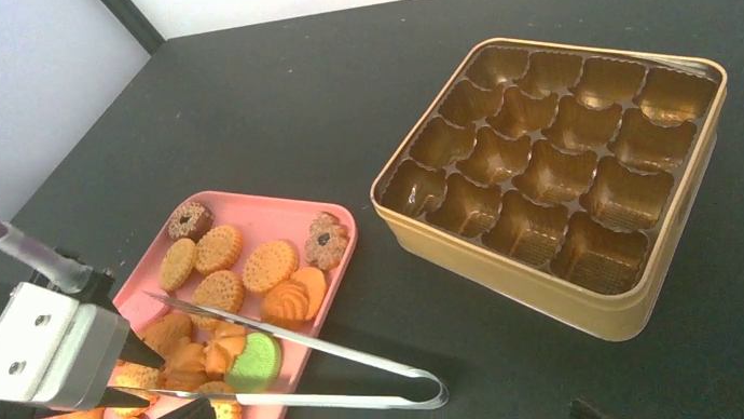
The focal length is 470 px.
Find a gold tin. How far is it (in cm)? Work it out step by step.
Pixel: (536, 184)
Edges: (495, 291), (588, 48)
Size in the image = √((588 - 495)² + (291 - 48)²) = 260 px
Actual size ≈ 18.2 cm
Distance from the camera = focal length · actual size / size in the image = 470 · 18.2 / 260 = 32.9 cm
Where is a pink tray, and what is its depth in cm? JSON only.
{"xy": [270, 218], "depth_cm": 42.8}
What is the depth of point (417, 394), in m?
0.285
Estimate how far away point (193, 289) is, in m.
0.403
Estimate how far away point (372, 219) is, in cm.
38.6
